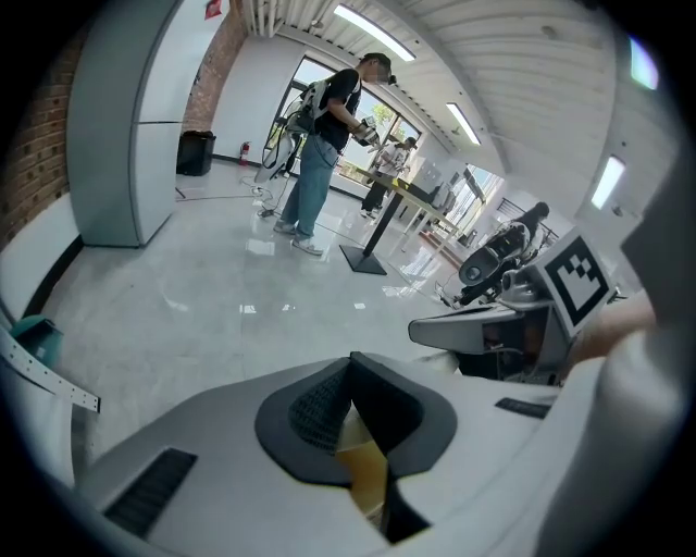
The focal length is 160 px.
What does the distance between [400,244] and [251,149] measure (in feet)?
11.013

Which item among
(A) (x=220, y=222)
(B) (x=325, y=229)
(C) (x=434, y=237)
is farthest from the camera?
(C) (x=434, y=237)

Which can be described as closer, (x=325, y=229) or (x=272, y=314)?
(x=272, y=314)

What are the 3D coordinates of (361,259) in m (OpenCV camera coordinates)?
(0.091, -0.153, 1.484)

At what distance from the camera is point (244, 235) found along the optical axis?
1051 millimetres

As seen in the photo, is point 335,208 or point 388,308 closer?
point 388,308

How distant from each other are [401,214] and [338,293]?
440.7 cm

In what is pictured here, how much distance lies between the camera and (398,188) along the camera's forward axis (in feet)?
2.820

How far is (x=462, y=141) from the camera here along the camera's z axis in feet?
10.344

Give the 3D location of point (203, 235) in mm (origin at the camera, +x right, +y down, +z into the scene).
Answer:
(-983, -271, 859)

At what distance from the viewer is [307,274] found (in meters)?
1.052

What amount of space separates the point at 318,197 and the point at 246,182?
1.634 m

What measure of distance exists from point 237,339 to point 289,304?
0.314 metres

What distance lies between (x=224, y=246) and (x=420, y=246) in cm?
317.8

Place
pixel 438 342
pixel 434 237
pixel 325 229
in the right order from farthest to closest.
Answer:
pixel 434 237 → pixel 325 229 → pixel 438 342

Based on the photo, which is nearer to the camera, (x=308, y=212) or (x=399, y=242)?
(x=308, y=212)

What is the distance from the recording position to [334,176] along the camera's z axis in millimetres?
3542

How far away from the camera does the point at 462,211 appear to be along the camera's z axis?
16.823 ft

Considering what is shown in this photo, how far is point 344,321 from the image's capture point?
2.933ft

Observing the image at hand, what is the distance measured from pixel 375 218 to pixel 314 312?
2695mm

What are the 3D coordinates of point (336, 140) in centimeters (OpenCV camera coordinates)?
(-9.4, -85.1, 85.7)

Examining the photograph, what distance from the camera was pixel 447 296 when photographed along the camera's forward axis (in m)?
1.838

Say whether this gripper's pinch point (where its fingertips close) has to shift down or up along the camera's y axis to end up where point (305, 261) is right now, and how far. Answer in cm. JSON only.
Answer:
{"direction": "up", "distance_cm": 15.8}

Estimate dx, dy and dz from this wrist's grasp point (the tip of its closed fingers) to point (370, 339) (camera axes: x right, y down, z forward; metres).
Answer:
(0.096, 0.300, 0.761)

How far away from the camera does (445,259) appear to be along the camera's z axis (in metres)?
3.447

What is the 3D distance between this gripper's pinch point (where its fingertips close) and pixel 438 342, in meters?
0.074

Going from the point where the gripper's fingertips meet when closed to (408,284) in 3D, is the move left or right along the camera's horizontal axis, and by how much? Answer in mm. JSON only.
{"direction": "right", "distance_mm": 558}
